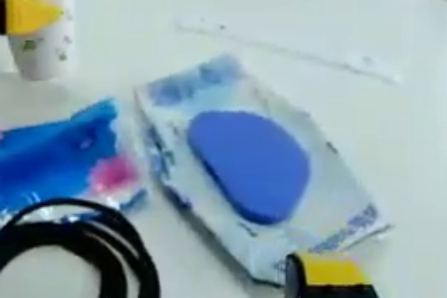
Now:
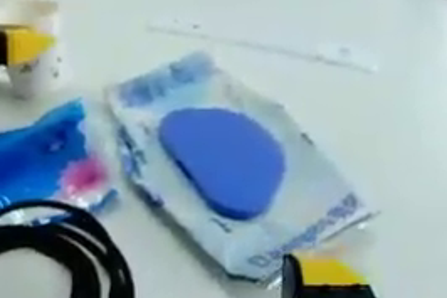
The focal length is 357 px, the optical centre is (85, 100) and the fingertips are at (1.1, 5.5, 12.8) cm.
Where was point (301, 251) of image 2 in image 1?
[314, 255]
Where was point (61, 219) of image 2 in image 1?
[90, 217]
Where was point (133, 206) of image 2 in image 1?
[162, 207]
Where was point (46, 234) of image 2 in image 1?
[74, 232]
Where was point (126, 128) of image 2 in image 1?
[156, 128]
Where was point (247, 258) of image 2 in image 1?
[272, 263]
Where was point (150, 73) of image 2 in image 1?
[180, 73]
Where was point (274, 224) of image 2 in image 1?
[298, 231]
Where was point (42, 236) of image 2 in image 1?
[70, 234]
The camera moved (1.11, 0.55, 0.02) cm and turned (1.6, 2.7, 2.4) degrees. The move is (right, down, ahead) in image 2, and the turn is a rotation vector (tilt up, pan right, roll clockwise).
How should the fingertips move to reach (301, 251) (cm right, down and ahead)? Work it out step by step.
Match in image 1: (314, 255)
Lens distortion: too large to triangulate
Depth ~ 14.5 cm
Right of the camera ~ 11.0 cm
Down from the camera ~ 7.7 cm
Offset = (right, down, depth) - fingertips = (11.0, 7.7, 14.5) - (1.1, 5.5, 12.8) = (9.9, 2.2, 1.7) cm
Between the fingers? no
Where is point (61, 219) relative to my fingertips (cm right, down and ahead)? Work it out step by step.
Match in image 1: (90, 217)
Lens distortion: too large to triangulate
Depth ~ 20.3 cm
Right of the camera ~ -1.4 cm
Down from the camera ~ 7.1 cm
Offset = (right, down, depth) - fingertips = (-1.4, 7.1, 20.3) - (1.1, 5.5, 12.8) = (-2.5, 1.6, 7.5) cm
Between the fingers? no
